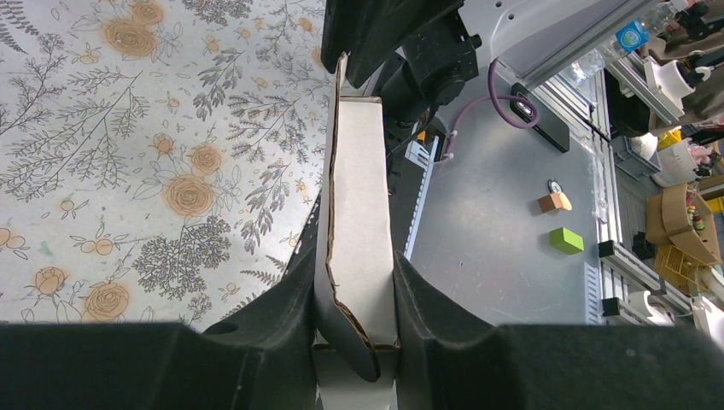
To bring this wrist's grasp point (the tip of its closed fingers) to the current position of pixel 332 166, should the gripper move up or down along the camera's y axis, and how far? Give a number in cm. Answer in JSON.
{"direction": "up", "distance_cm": 3.5}

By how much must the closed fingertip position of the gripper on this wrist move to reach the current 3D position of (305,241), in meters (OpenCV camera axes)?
(-0.058, 0.014, 0.226)

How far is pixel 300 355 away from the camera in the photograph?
0.258 ft

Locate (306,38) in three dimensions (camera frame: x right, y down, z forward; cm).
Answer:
(-7.5, -22.3, 47.9)

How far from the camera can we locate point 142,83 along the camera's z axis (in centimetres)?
34.7

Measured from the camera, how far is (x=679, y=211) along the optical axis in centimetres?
262.2

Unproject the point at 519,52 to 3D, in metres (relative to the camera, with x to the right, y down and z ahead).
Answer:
(0.300, -0.301, 0.702)

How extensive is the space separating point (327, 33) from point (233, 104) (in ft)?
0.80

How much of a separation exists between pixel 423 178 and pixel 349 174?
358 mm

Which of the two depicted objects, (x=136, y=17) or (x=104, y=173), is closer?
(x=104, y=173)

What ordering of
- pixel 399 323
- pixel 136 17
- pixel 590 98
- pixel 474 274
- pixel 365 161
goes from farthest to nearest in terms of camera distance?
pixel 590 98
pixel 474 274
pixel 136 17
pixel 365 161
pixel 399 323

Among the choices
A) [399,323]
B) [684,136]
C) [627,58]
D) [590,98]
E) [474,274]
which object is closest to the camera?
[399,323]

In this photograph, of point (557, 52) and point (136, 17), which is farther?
point (557, 52)

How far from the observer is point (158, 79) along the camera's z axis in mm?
356

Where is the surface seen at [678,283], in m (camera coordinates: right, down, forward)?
(2.186, 0.517, 2.521)

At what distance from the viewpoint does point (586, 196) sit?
27.72 inches

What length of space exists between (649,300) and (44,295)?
2.785 feet

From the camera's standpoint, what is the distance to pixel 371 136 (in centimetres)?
16.5

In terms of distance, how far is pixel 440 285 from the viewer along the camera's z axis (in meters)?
0.44

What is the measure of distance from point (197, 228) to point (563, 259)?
0.55m

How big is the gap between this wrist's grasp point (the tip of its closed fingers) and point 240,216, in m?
0.23

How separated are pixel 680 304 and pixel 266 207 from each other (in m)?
0.81

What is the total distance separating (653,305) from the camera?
0.66 meters

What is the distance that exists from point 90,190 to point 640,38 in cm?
104.3

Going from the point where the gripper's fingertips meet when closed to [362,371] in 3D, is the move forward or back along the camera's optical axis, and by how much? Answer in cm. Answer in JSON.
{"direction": "back", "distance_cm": 4.8}

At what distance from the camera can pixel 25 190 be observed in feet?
0.90

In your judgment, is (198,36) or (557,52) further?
(557,52)
